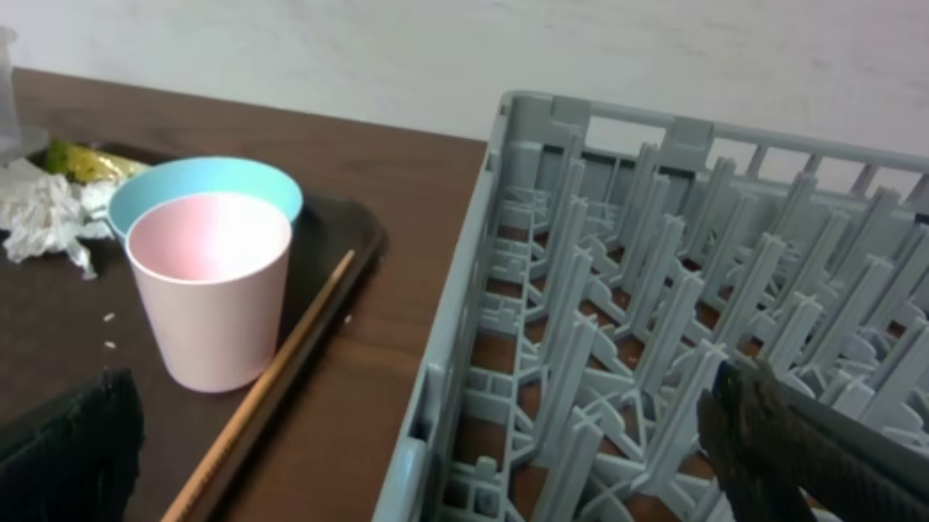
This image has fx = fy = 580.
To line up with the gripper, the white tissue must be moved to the right in this image.
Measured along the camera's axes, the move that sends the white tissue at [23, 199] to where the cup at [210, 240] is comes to 5.8 inches to the right, 0.9 inches down and 2.7 inches back.
